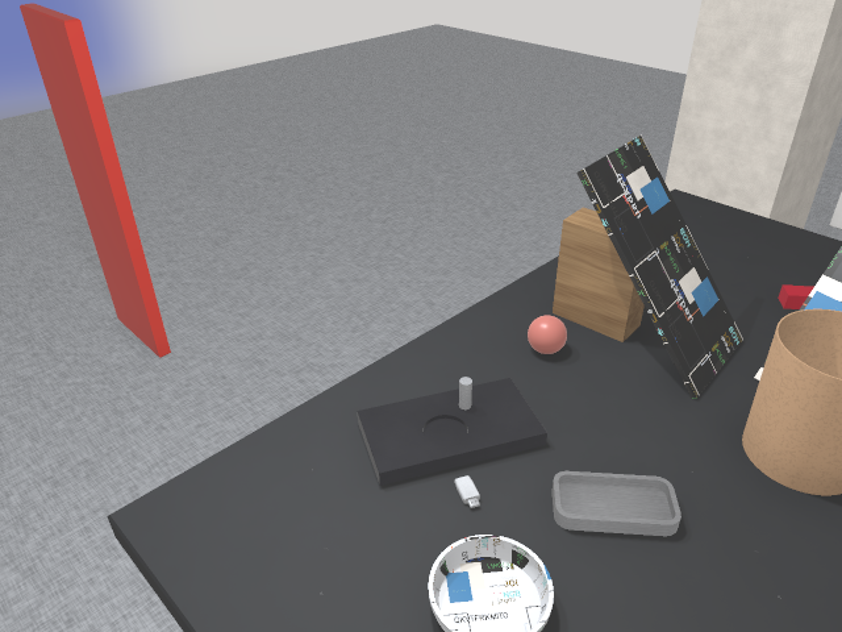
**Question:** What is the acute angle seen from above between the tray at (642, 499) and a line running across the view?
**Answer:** 5 degrees

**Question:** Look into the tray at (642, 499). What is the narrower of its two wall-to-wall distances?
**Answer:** 4 cm

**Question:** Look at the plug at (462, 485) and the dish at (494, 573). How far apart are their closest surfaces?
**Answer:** 4 cm

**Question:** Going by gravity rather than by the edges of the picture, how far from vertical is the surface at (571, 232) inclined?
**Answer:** 0 degrees

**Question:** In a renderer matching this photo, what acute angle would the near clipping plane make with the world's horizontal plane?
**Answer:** 56 degrees

